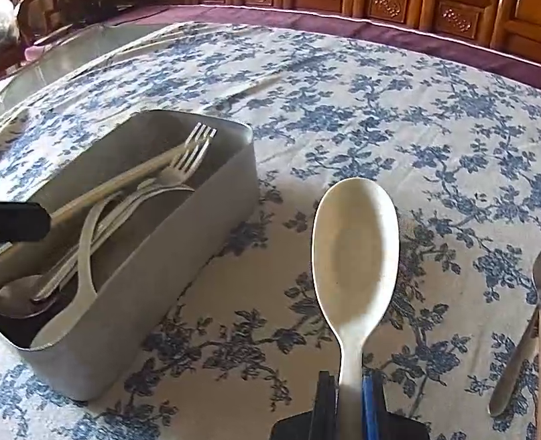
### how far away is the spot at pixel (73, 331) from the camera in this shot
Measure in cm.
Depth: 17.2 cm.

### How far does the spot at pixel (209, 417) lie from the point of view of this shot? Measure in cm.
I'd estimate 18.9 cm.

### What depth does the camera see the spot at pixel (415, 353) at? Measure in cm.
Depth: 20.5 cm.

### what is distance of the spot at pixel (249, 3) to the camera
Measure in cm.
Close to 139.6 cm.

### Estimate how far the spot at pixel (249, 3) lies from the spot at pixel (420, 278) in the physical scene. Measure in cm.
It's about 144.2 cm.

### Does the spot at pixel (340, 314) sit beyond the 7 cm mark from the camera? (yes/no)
Yes

